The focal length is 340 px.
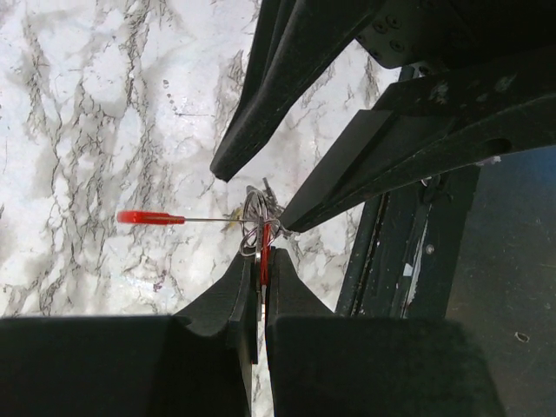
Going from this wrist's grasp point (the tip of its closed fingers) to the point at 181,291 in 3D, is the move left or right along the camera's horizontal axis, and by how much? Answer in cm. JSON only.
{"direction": "left", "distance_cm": 10.3}

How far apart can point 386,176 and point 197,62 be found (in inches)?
13.83

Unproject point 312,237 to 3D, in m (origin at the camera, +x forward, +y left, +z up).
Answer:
(0.416, -0.038, -0.030)

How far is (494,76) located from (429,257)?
40.3 centimetres

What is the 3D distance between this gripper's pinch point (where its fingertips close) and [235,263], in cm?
2.9

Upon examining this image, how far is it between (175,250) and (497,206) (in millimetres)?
447

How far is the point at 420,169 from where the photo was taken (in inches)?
4.27

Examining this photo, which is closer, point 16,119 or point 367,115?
point 367,115

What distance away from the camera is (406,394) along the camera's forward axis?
2.9cm

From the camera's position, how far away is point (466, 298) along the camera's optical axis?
1.527ft

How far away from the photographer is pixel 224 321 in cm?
7.3

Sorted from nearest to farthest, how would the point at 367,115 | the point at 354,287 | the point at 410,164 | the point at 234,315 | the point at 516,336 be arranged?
the point at 234,315, the point at 410,164, the point at 367,115, the point at 354,287, the point at 516,336

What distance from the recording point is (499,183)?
0.491 metres

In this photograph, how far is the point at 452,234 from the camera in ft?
1.524

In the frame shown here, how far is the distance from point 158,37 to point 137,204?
0.632 ft

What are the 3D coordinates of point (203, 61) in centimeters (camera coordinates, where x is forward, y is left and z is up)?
(39.7, 9.1, 17.8)

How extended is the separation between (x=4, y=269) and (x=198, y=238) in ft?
0.623

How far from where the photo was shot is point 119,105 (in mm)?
370

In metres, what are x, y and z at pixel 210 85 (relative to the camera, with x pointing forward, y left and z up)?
(0.397, 0.082, 0.149)

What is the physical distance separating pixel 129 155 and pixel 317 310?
34.8 cm

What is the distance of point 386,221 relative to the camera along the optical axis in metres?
0.446

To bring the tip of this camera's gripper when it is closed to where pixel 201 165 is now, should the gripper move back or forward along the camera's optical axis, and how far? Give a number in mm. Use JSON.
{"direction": "forward", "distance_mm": 240}

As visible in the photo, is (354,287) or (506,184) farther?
(506,184)

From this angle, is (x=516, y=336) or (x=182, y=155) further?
(x=516, y=336)

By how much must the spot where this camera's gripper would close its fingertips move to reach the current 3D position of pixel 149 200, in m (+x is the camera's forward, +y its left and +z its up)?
(0.223, 0.137, 0.032)

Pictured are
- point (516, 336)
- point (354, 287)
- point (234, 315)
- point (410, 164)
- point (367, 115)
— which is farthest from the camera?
point (516, 336)

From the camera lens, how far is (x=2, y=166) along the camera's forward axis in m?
0.339
